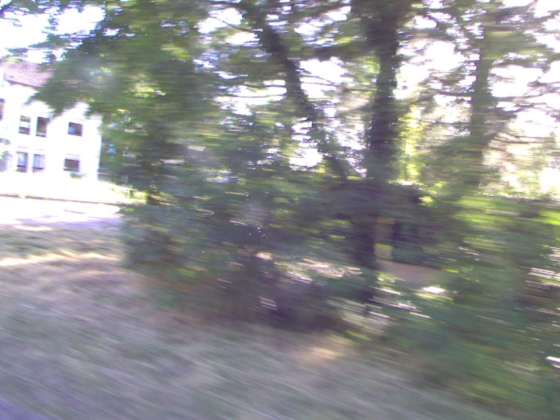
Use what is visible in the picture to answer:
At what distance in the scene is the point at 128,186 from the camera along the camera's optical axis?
5107 millimetres

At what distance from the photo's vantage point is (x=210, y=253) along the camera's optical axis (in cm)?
410

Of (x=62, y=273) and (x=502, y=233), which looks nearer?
(x=502, y=233)

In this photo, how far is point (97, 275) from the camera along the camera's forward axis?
20.7 ft

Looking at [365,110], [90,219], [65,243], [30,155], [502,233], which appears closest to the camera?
[502,233]

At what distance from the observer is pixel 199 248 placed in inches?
158

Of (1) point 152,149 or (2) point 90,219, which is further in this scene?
(2) point 90,219

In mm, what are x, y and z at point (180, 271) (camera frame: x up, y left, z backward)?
(-603, 1000, -4820)

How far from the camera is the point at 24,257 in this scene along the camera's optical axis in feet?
23.5

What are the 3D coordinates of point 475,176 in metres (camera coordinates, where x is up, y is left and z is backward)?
(0.25, -1.47, -3.45)

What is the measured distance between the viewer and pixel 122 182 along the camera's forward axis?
16.8 ft

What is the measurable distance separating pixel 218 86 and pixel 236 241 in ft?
5.60

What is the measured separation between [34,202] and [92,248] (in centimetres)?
1413

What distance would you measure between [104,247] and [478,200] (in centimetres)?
752

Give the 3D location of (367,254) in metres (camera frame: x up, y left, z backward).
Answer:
(-0.54, -1.10, -5.80)

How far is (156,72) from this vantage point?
4.56 meters

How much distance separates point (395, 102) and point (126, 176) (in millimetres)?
2921

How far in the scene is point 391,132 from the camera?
18.9ft

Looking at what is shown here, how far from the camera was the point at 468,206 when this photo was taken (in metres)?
3.51

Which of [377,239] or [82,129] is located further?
[82,129]

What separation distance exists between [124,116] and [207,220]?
1.76m

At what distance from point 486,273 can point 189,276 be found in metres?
2.73

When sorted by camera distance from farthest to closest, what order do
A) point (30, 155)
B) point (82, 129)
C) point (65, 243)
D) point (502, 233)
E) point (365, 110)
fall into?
point (82, 129)
point (30, 155)
point (65, 243)
point (365, 110)
point (502, 233)
